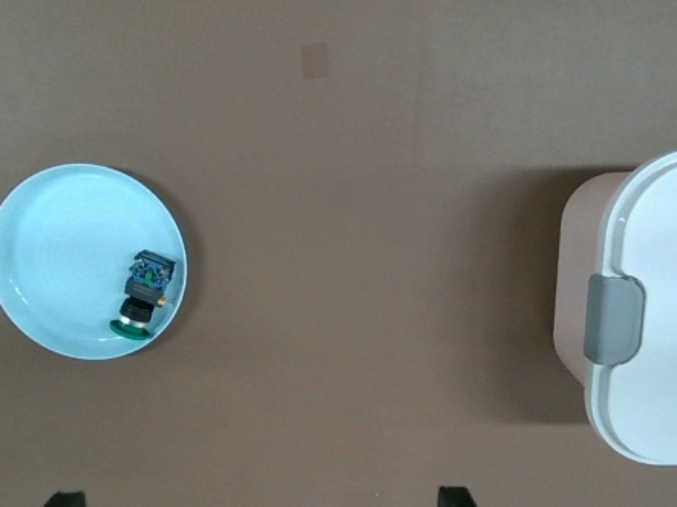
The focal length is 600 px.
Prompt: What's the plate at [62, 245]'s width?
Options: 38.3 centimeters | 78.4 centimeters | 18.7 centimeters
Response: 18.7 centimeters

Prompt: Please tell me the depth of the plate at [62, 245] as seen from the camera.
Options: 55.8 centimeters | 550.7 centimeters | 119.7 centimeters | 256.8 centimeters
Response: 55.8 centimeters

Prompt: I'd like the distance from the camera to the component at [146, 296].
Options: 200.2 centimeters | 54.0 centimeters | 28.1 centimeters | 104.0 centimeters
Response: 54.0 centimeters

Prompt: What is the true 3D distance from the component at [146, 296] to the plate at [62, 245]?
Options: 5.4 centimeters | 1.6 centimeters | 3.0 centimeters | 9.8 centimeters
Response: 9.8 centimeters

